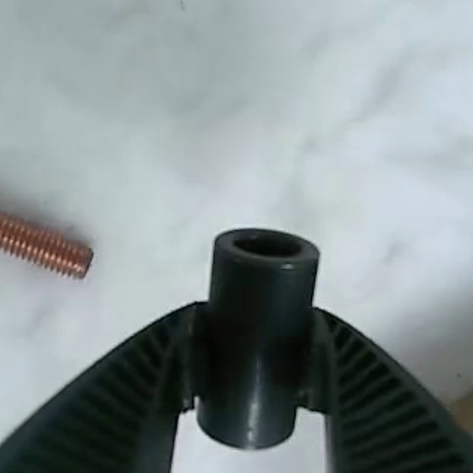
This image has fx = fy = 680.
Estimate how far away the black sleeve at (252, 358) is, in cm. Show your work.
Physical span ≈ 4.1 cm
Opposite edges: (239, 448), (272, 230)
Span in the image = sqrt((272 - 239)^2 + (448 - 230)^2) = 220 px
Depth = focal length * physical span / span in the image = 680 * 4.1 / 220 = 12.7 cm
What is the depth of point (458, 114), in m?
0.181
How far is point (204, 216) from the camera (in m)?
0.177
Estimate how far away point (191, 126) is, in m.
0.172
